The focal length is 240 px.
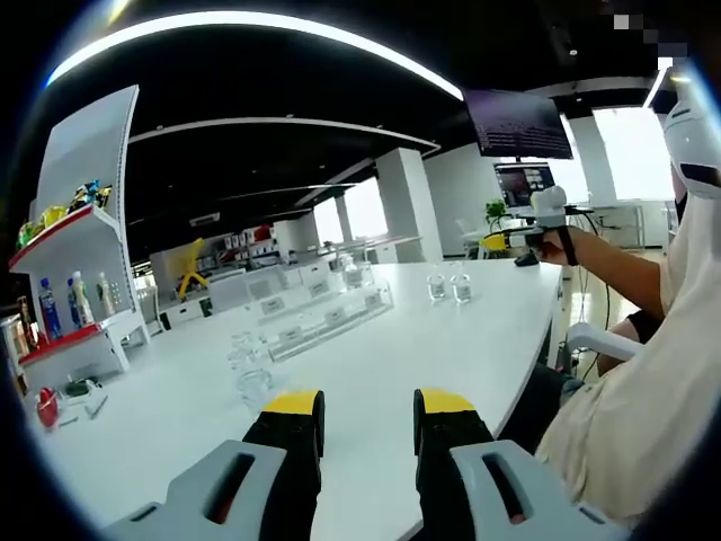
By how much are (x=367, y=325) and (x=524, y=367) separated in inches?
13.88

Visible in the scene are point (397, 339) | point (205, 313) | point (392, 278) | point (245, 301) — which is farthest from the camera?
point (205, 313)

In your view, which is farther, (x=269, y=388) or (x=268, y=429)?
(x=269, y=388)

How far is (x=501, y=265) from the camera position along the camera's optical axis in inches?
30.13

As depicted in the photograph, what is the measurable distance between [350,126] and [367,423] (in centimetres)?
382.9

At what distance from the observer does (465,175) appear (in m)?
4.640

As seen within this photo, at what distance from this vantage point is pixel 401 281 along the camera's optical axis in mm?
885

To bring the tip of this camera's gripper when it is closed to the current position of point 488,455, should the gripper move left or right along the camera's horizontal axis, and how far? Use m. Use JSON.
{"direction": "right", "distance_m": 0.040}

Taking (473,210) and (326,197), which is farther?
(326,197)

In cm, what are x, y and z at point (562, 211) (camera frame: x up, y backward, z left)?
(11.4, -30.8, -35.1)

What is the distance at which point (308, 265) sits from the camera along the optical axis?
2856 mm

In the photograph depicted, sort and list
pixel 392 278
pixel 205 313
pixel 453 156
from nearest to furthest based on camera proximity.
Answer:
pixel 392 278, pixel 205 313, pixel 453 156

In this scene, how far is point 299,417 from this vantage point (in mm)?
81

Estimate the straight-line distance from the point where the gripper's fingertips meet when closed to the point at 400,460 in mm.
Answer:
130

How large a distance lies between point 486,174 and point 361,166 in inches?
110.87

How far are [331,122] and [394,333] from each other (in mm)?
3447

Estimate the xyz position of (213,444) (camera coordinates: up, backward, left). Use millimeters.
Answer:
(-214, -192, 195)

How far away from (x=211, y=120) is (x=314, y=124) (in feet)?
4.881

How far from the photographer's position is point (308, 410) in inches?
3.39

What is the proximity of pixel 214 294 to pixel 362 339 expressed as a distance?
3.274 ft

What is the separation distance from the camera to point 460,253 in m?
5.238

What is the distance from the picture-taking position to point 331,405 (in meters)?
0.271

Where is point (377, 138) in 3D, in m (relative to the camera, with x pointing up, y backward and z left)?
(2.574, -3.947, -0.192)

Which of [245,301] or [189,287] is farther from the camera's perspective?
[189,287]

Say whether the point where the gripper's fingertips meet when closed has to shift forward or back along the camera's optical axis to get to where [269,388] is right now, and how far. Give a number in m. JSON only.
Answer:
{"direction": "forward", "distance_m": 0.067}

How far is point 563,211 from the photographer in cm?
30.8

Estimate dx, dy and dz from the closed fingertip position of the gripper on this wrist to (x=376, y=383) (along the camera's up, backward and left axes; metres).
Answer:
(-0.099, -0.178, -0.015)
